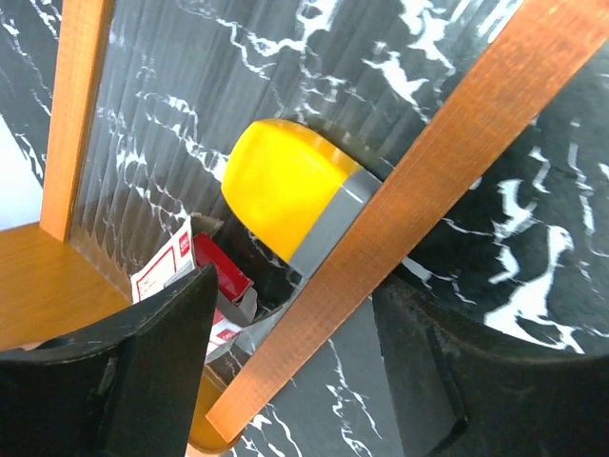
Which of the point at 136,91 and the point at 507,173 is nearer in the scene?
the point at 507,173

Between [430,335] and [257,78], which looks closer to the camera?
[430,335]

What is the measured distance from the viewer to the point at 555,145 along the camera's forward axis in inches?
4.25

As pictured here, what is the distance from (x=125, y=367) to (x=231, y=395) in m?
0.13

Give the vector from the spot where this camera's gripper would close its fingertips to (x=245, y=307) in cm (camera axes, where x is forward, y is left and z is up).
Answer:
(2.5, 2.2, -1.7)

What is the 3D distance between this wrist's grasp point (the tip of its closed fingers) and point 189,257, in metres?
0.05

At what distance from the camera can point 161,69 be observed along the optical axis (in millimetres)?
182

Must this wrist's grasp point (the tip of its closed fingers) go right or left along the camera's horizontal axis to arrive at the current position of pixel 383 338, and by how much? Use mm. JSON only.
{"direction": "right", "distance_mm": 33}

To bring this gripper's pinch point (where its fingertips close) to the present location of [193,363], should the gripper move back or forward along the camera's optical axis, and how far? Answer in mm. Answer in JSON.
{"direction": "back", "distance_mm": 27}

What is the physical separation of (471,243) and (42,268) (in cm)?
25.0

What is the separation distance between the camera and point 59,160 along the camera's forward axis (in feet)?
0.80

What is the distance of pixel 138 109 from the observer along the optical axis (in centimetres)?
19.9

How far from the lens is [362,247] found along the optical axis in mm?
122

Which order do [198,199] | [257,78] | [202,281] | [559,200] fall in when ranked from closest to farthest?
[559,200]
[202,281]
[257,78]
[198,199]

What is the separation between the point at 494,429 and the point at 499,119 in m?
0.07

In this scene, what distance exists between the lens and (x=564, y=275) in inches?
4.57

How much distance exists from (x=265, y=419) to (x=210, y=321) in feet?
0.35

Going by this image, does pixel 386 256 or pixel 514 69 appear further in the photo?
pixel 386 256

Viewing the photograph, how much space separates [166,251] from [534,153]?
0.15 m

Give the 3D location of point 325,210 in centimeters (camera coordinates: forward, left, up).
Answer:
(12.7, -1.0, 0.7)

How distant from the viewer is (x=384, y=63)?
12.6cm

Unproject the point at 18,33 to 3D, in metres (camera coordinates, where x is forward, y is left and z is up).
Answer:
(0.240, 0.182, 0.128)

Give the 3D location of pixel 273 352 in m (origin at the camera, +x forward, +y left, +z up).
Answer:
(0.162, 0.010, -0.053)

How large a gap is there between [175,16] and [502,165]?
151 mm

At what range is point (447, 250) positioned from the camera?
0.13m

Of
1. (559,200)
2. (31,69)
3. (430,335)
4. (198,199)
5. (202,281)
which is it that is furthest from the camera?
(31,69)

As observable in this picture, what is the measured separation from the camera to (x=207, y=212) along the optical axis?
19.2cm
